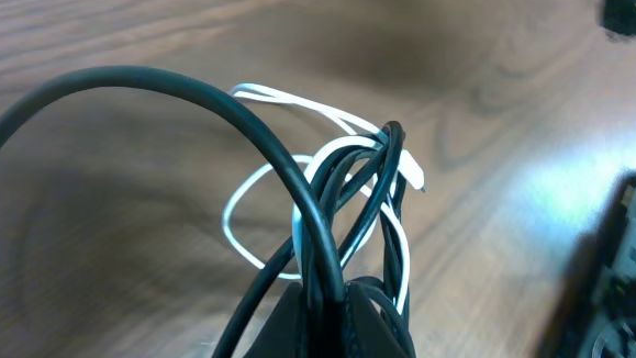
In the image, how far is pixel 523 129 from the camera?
0.394m

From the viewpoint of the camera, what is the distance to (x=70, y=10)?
26.5 centimetres

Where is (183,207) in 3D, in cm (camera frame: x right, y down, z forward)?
(-8.9, 1.9, 24.0)

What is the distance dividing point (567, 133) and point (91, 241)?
49.0 centimetres

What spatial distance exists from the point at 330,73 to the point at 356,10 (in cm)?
9.6

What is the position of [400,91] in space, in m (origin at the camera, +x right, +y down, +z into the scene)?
(0.081, -0.086, 0.349)

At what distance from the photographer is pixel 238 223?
0.248 metres

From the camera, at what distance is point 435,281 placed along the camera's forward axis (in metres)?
0.282

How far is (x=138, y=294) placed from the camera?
212 mm

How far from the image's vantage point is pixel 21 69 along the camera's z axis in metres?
0.238

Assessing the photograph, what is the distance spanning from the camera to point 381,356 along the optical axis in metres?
0.060

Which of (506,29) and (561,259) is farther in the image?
(506,29)

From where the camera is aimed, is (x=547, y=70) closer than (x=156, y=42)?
No

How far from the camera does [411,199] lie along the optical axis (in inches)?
11.98

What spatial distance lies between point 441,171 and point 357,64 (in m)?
0.130

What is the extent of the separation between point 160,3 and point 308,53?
0.128m

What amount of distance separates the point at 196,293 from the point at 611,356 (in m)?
0.322

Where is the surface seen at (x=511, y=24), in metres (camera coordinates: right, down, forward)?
(0.260, -0.207, 0.468)

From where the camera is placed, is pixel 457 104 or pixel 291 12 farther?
pixel 457 104

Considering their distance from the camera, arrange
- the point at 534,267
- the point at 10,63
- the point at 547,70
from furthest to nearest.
the point at 547,70, the point at 534,267, the point at 10,63

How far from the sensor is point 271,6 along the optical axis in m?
0.334

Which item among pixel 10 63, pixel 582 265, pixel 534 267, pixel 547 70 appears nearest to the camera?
pixel 10 63

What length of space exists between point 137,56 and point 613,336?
0.435 meters
